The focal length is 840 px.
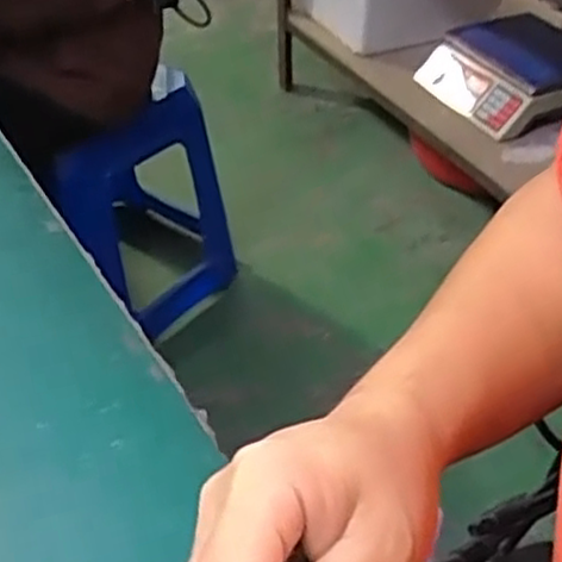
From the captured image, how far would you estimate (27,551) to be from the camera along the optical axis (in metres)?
0.363

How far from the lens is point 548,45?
4.723ft

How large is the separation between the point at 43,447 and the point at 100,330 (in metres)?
0.078

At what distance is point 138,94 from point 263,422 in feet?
1.704

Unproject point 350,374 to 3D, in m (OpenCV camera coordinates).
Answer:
(0.112, 0.150, 1.364)

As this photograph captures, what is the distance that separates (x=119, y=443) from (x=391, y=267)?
115.5 cm

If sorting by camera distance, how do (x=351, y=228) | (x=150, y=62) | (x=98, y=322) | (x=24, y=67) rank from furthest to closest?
(x=351, y=228) → (x=150, y=62) → (x=24, y=67) → (x=98, y=322)

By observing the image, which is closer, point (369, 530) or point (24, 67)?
point (369, 530)

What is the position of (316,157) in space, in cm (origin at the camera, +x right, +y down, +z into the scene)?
(7.1, -25.0, 169.3)

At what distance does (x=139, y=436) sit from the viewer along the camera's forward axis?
0.400m

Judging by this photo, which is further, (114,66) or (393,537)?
(114,66)

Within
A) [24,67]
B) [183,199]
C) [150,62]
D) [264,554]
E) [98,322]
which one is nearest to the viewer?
[264,554]

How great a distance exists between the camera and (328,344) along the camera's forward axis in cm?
139.7

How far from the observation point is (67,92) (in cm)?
107.5

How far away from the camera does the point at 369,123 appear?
1807 mm

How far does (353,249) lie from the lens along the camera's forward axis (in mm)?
1535

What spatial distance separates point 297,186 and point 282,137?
14.6 centimetres

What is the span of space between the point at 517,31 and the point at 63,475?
130.9 cm

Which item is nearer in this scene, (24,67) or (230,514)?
(230,514)

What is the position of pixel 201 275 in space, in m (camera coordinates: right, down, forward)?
(-0.132, -0.009, 1.415)

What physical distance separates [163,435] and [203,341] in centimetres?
99.2

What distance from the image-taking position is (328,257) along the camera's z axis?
59.59 inches

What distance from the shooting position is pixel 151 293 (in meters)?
1.620
